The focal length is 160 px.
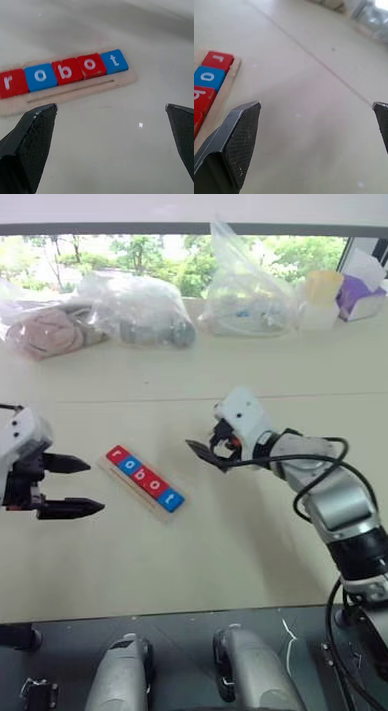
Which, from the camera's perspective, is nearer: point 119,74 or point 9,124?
point 9,124

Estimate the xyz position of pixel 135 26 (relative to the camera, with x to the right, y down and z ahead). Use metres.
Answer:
(0.059, -0.109, 0.244)

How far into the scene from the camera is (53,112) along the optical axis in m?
0.09

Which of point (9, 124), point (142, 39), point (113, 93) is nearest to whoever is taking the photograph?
point (9, 124)

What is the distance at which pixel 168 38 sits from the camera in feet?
0.82

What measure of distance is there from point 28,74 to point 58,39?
0.210 feet

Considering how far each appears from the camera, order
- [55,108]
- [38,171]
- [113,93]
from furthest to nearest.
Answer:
[113,93], [55,108], [38,171]

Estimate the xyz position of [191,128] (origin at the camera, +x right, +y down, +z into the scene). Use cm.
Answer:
(4.5, 1.5, 7.5)

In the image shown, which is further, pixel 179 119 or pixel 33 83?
pixel 33 83

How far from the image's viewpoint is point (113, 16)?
9.54 inches

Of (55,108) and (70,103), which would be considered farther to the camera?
(70,103)

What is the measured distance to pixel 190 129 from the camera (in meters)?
0.08

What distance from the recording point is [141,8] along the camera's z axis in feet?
0.86

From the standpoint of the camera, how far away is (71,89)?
179mm

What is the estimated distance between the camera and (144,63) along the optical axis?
218mm

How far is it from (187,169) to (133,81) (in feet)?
0.45

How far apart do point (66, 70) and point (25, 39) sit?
2.60 inches

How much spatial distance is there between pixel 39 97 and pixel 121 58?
4.43 inches

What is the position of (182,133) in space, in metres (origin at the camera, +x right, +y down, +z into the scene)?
(0.045, 0.019, 0.084)

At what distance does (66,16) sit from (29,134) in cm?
20.2

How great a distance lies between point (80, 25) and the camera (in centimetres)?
22.1

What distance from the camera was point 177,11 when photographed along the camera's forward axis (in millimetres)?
285

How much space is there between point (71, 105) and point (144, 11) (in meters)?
0.21
